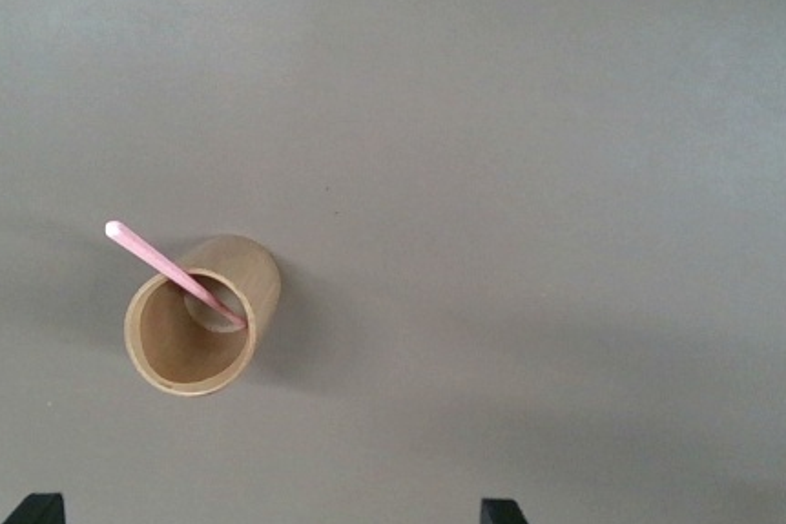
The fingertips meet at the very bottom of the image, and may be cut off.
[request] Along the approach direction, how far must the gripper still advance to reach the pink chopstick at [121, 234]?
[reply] 177 millimeters forward.
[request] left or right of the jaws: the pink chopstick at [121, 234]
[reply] The answer is left.
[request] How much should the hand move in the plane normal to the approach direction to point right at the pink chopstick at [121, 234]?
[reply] You'd move 84 millimeters left and 50 millimeters up.
